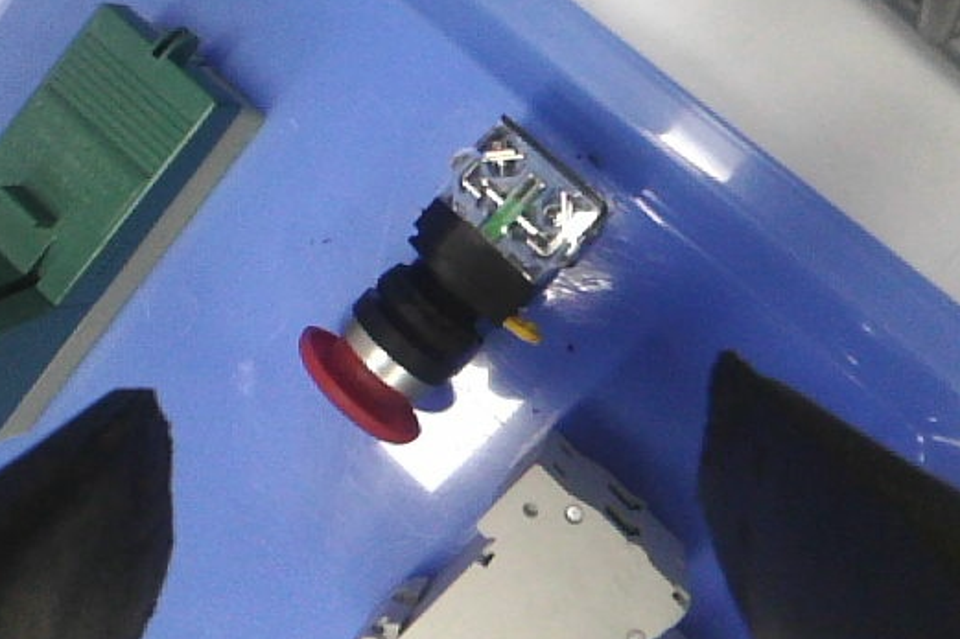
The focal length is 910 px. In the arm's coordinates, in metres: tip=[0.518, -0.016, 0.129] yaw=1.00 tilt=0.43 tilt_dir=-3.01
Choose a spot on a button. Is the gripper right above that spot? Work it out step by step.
Button: at (441, 304)
Where the gripper would land: (551, 360)
Error right in the image ≈ -0.021 m
Error up in the image ≈ 0.015 m
Image right, in the arm's axes = (cos(yaw), sin(yaw)) = (cos(1.00), sin(1.00)) = (0.540, 0.841)
Image up, in the arm's axes = (-sin(yaw), cos(yaw)) = (-0.841, 0.540)
Move = error right × image right + error up × image up = -0.021 × (0.540, 0.841) + 0.015 × (-0.841, 0.540) = (-0.024, -0.010) m
Goal = tip + move = (0.518, -0.016) + (-0.024, -0.010) = (0.494, -0.026) m
Distance to move = √((-0.024)² + (-0.010)²) = 0.026 m
Lined up (within 0.02 m)? 0.026 ≥ 0.02, so no
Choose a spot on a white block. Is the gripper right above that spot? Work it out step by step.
White block: at (537, 615)
Where the gripper would land: (551, 360)
Error right in the image ≈ 0.004 m
Error up in the image ≈ -0.047 m
Image right, in the arm's axes = (cos(yaw), sin(yaw)) = (cos(1.00), sin(1.00)) = (0.540, 0.841)
Image up, in the arm's axes = (-sin(yaw), cos(yaw)) = (-0.841, 0.540)
Move = error right × image right + error up × image up = 0.004 × (0.540, 0.841) + (-0.047) × (-0.841, 0.540) = (0.042, -0.022) m
Goal = tip + move = (0.518, -0.016) + (0.042, -0.022) = (0.560, -0.038) m
Distance to move = √(0.042² + (-0.022)²) = 0.047 m
Lined up (within 0.02 m)? 0.047 ≥ 0.02, so no
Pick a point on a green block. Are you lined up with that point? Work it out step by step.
Green block: at (28, 266)
Where the gripper would land: (551, 360)
Error right in the image ≈ -0.121 m
Error up in the image ≈ 0.018 m
Image right, in the arm's axes = (cos(yaw), sin(yaw)) = (cos(1.00), sin(1.00)) = (0.540, 0.841)
Image up, in the arm's axes = (-sin(yaw), cos(yaw)) = (-0.841, 0.540)
Move = error right × image right + error up × image up = -0.121 × (0.540, 0.841) + 0.018 × (-0.841, 0.540) = (-0.080, -0.092) m
Goal = tip + move = (0.518, -0.016) + (-0.080, -0.092) = (0.438, -0.108) m
Distance to move = √((-0.080)² + (-0.092)²) = 0.122 m
Lined up (within 0.02 m)? 0.122 ≥ 0.02, so no
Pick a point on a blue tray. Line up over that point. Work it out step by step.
Blue tray: at (323, 72)
Where the gripper would land: (551, 360)
Error right in the image ≈ -0.062 m
Error up in the image ≈ 0.071 m
Image right, in the arm's axes = (cos(yaw), sin(yaw)) = (cos(1.00), sin(1.00)) = (0.540, 0.841)
Image up, in the arm's axes = (-sin(yaw), cos(yaw)) = (-0.841, 0.540)
Move = error right × image right + error up × image up = -0.062 × (0.540, 0.841) + 0.071 × (-0.841, 0.540) = (-0.093, -0.014) m
Goal = tip + move = (0.518, -0.016) + (-0.093, -0.014) = (0.425, -0.030) m
Distance to move = √((-0.093)² + (-0.014)²) = 0.094 m
Lined up before the move (within 0.02 m)? 0.094 ≥ 0.02, so no
